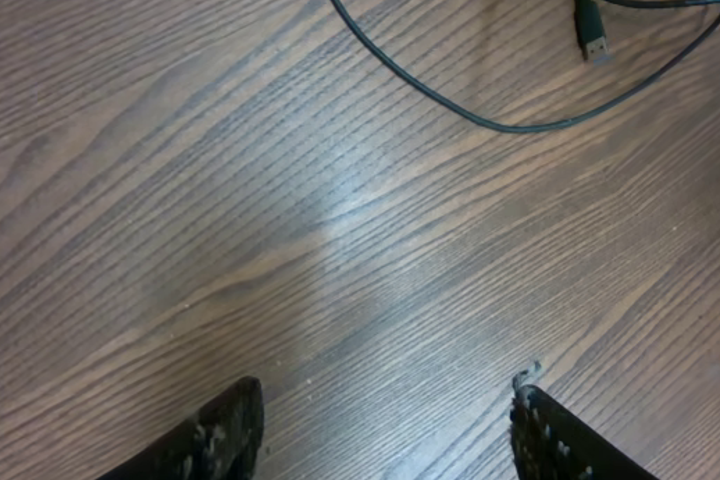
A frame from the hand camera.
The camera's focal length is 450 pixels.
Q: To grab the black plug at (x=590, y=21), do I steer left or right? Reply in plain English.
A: For alignment with the black plug at (x=590, y=21), the direction of travel is right.
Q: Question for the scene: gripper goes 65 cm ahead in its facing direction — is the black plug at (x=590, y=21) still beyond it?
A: No.
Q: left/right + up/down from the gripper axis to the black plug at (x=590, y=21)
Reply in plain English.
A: Aligning the claw with the black plug at (x=590, y=21) in the gripper frame takes 13.4 cm to the right and 7.4 cm up.
